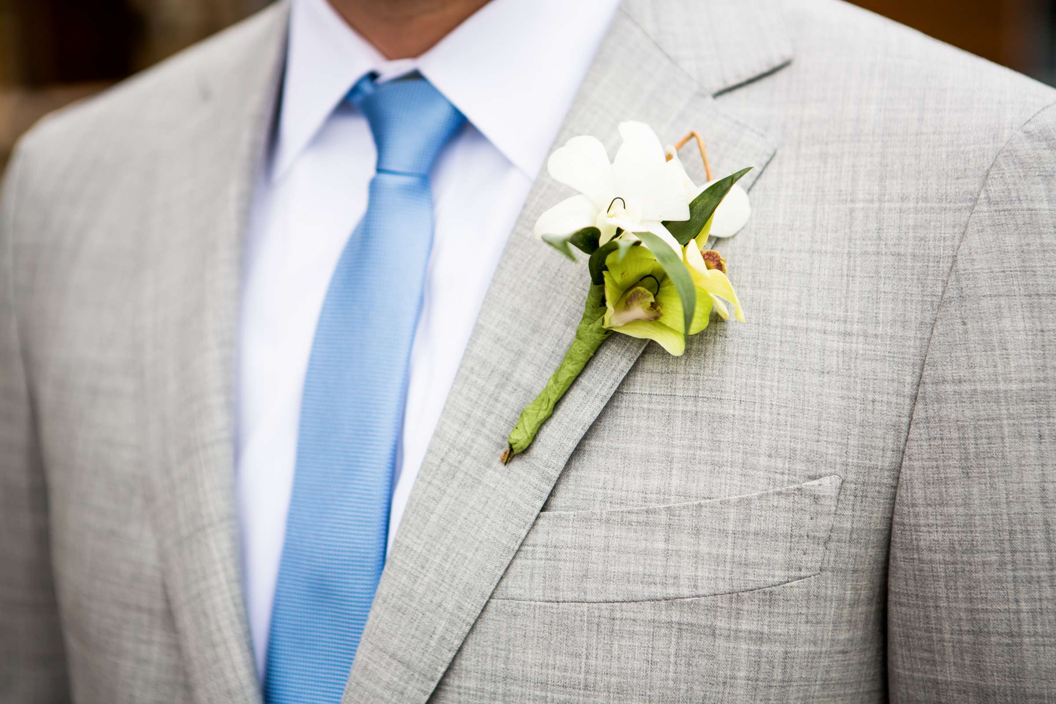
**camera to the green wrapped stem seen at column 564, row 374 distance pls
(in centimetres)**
The camera is 37.3 centimetres from the green wrapped stem seen at column 564, row 374.

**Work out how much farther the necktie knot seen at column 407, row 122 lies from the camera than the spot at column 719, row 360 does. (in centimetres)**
About 6.5 centimetres.

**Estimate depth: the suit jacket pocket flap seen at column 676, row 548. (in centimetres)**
Looks like 36.9 centimetres.

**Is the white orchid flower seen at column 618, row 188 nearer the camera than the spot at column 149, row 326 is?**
Yes.

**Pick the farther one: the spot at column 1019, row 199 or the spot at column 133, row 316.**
I think the spot at column 133, row 316.

